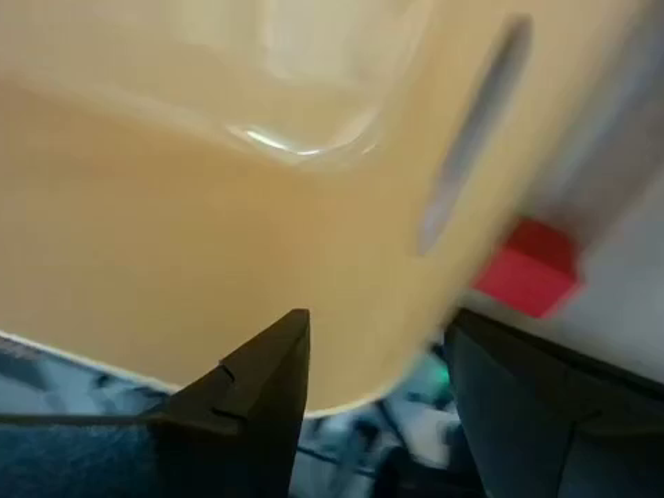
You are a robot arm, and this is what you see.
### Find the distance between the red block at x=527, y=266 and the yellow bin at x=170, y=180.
6.1 in.

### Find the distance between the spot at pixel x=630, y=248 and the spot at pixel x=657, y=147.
2.1 in.

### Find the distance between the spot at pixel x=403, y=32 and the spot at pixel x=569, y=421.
5.8 in.

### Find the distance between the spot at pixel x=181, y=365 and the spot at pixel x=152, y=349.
0.4 in.

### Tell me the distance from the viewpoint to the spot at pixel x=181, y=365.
5.5 in.

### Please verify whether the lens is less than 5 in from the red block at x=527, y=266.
No.

